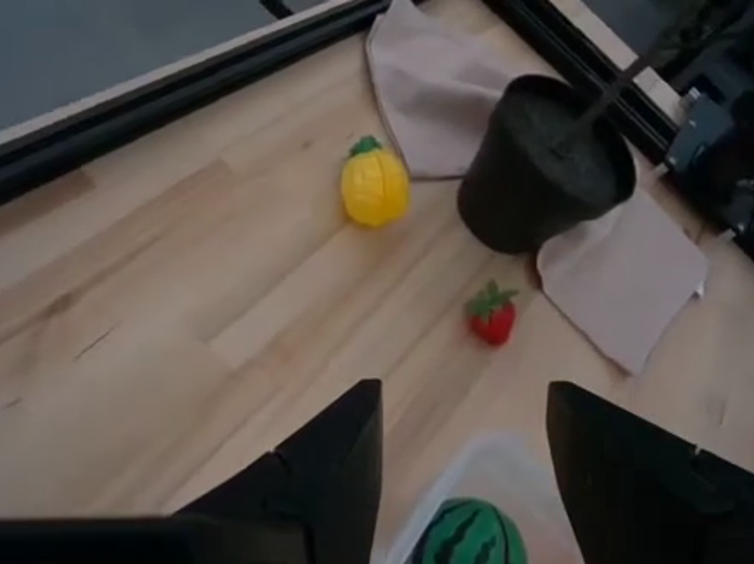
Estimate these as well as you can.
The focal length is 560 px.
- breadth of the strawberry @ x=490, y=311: 3.8 centimetres.
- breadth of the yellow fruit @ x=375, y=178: 4.6 centimetres.
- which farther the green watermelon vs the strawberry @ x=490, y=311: The strawberry.
